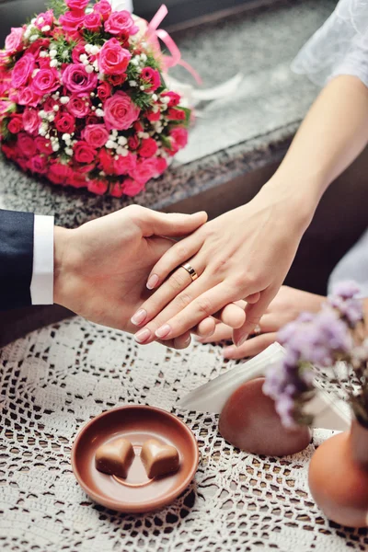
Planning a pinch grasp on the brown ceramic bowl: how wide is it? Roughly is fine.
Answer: 103 mm
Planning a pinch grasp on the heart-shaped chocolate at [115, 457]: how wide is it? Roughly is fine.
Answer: 33 mm
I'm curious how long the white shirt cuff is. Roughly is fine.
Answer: 82 mm
